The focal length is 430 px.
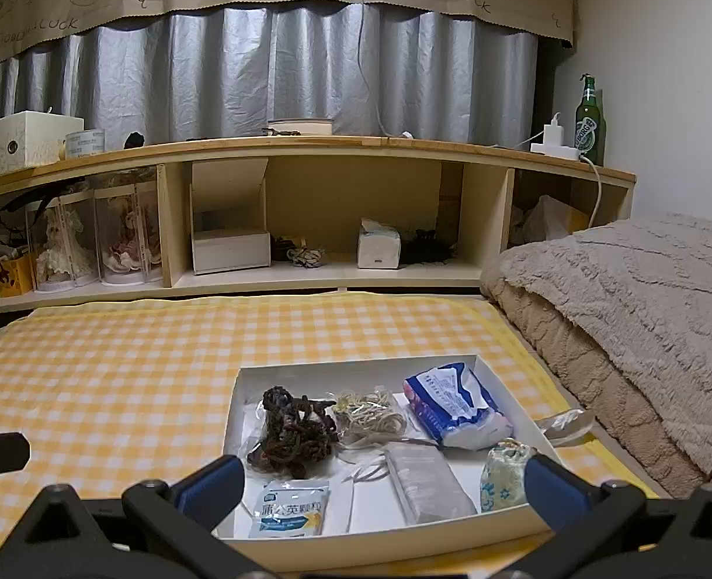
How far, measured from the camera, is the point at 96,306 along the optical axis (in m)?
0.772

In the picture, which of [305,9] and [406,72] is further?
[406,72]

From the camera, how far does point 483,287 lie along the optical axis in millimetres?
855

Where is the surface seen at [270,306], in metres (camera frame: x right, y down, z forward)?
(-0.157, 0.029, 0.788)

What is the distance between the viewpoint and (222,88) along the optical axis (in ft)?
3.227

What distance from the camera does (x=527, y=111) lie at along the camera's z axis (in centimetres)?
111.2

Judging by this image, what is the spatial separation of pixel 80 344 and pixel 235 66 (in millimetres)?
752

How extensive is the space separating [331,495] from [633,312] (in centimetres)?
43.8

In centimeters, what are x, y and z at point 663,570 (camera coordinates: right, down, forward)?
(4.6, 4.1, 4.2)

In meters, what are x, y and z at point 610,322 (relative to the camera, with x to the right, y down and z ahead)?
(0.342, 0.036, 0.513)

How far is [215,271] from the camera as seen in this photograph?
90.6 centimetres

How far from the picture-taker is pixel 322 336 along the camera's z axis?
2.280ft

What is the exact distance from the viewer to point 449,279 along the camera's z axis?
90.3 cm

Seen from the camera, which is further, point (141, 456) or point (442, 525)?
point (141, 456)

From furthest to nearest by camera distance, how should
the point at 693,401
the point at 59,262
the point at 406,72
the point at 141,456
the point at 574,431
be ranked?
the point at 406,72
the point at 59,262
the point at 574,431
the point at 141,456
the point at 693,401

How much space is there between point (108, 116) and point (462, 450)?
1.131 m

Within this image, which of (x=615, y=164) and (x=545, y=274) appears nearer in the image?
(x=545, y=274)

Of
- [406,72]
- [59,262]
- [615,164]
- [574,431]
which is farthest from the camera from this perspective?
[406,72]

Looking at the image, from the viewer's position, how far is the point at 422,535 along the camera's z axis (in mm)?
294

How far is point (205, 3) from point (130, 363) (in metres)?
0.898

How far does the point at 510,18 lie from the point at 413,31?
11.08 inches

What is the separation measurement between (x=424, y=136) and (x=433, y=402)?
82.9 cm

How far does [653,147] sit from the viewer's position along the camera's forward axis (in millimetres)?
795
